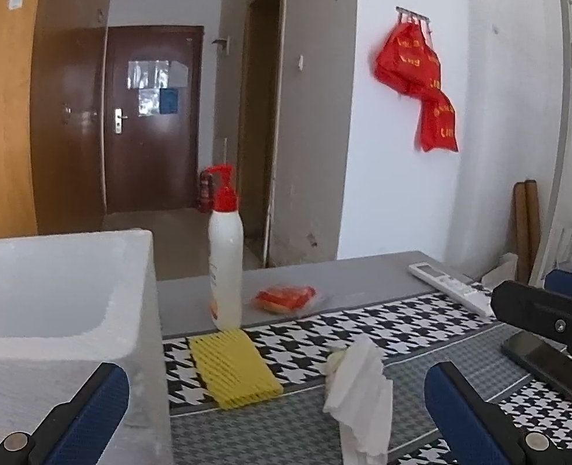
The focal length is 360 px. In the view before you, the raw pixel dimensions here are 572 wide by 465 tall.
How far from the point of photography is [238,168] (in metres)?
2.906

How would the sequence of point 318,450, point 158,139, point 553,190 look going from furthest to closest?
point 158,139, point 553,190, point 318,450

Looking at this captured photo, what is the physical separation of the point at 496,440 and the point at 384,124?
1.573 meters

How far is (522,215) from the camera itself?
2.039 metres

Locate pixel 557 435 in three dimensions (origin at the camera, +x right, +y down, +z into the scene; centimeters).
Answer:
(29.0, 20.4, 24.9)

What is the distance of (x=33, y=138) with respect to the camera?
109.7 cm

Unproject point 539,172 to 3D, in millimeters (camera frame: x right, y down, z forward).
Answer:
(1823, -469, 2083)

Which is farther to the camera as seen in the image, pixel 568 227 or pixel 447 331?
pixel 568 227

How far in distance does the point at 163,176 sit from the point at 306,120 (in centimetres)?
240.1

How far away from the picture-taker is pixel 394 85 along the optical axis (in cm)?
141.2

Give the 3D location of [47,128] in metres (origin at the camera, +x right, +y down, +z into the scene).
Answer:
(-1.056, -0.487, 1.295)

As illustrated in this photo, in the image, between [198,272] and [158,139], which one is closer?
[198,272]

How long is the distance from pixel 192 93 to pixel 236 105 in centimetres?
96.0

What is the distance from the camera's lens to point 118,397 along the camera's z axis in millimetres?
92

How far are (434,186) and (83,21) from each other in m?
2.425

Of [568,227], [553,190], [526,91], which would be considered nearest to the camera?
[553,190]

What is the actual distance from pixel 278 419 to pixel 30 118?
4.465 ft

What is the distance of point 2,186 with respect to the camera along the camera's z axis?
3.459 feet

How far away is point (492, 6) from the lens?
1.529 m

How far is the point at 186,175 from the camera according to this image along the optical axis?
381.4cm

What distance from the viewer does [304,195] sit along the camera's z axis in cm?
187.4

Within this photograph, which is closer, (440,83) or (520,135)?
(440,83)

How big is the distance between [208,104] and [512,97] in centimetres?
297.7
